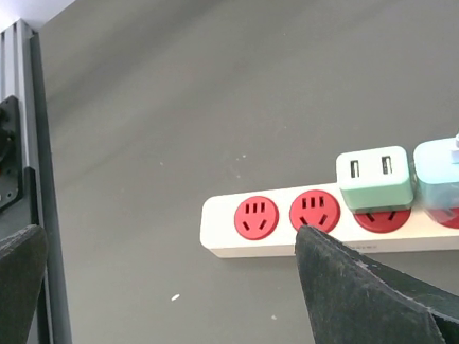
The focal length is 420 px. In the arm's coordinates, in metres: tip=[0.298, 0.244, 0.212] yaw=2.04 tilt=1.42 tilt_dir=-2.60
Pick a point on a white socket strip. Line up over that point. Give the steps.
White socket strip: pixel (420, 234)
Where the gripper would land: (298, 329)
Error right in the picture ≈ 0.092 m
Error up in the picture ≈ 0.045 m
Picture right, in the arm's axes = (cos(yaw), sin(yaw)) = (cos(2.04), sin(2.04)) = (-0.452, 0.892)
Picture up, in the arm's axes = (-sin(yaw), cos(yaw)) = (-0.892, -0.452)
Move = error right × picture right + error up × picture up = 0.092 × (-0.452, 0.892) + 0.045 × (-0.892, -0.452) = (-0.082, 0.062) m
New position = tip + move = (0.298, 0.244) + (-0.082, 0.062) = (0.216, 0.306) m
Distance to move = √((-0.082)² + 0.062²) = 0.103 m
Lined up before moving (within 0.02 m)? 0.103 ≥ 0.02, so no
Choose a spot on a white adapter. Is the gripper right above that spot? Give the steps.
White adapter: pixel (373, 177)
Where the gripper would land: (298, 329)
Error right in the picture ≈ 0.073 m
Error up in the picture ≈ 0.068 m
Picture right, in the arm's axes = (cos(yaw), sin(yaw)) = (cos(2.04), sin(2.04)) = (-0.452, 0.892)
Picture up, in the arm's axes = (-sin(yaw), cos(yaw)) = (-0.892, -0.452)
Move = error right × picture right + error up × picture up = 0.073 × (-0.452, 0.892) + 0.068 × (-0.892, -0.452) = (-0.094, 0.034) m
New position = tip + move = (0.298, 0.244) + (-0.094, 0.034) = (0.204, 0.278) m
Distance to move = √((-0.094)² + 0.034²) = 0.100 m
Lined up (within 0.02 m)? 0.100 ≥ 0.02, so no
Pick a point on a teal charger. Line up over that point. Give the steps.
Teal charger: pixel (448, 184)
Where the gripper would land: (298, 329)
Error right in the picture ≈ 0.109 m
Error up in the picture ≈ 0.057 m
Picture right, in the arm's axes = (cos(yaw), sin(yaw)) = (cos(2.04), sin(2.04)) = (-0.452, 0.892)
Picture up, in the arm's axes = (-sin(yaw), cos(yaw)) = (-0.892, -0.452)
Move = error right × picture right + error up × picture up = 0.109 × (-0.452, 0.892) + 0.057 × (-0.892, -0.452) = (-0.100, 0.071) m
New position = tip + move = (0.298, 0.244) + (-0.100, 0.071) = (0.198, 0.315) m
Distance to move = √((-0.100)² + 0.071²) = 0.123 m
Lined up before moving (within 0.02 m)? 0.123 ≥ 0.02, so no
